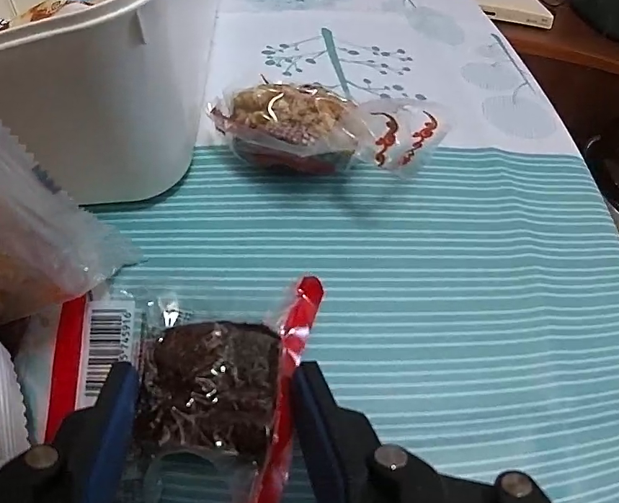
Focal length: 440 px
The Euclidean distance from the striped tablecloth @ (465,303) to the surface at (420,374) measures 3.1 cm.
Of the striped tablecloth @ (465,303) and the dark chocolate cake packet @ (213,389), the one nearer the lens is the dark chocolate cake packet.
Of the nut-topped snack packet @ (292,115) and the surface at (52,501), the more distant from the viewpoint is the nut-topped snack packet @ (292,115).
